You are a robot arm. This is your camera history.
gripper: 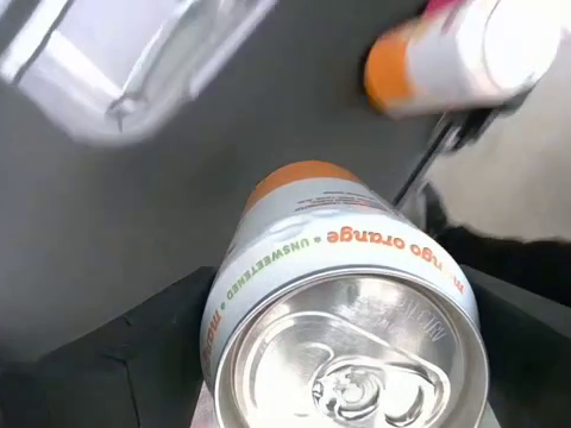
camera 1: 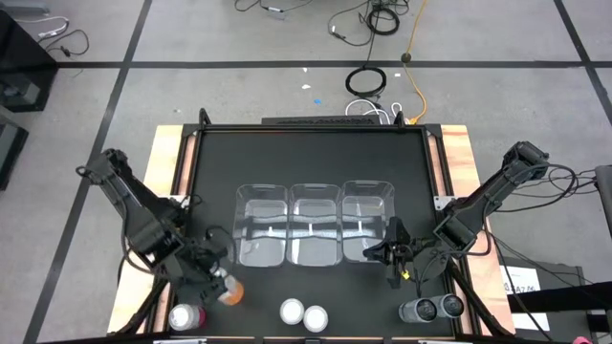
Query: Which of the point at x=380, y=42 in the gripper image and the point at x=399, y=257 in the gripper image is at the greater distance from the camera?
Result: point at x=380, y=42 in the gripper image
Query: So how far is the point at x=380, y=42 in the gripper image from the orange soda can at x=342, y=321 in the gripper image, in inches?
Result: 11.3
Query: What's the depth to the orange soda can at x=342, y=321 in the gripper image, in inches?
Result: 3.0
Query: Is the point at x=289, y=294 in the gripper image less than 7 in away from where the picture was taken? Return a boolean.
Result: true
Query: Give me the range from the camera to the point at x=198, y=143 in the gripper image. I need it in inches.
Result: 11.2
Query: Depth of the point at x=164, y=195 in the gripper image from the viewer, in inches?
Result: 11.2
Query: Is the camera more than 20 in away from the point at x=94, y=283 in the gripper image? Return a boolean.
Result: false
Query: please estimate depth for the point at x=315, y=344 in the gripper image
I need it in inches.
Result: 3.1
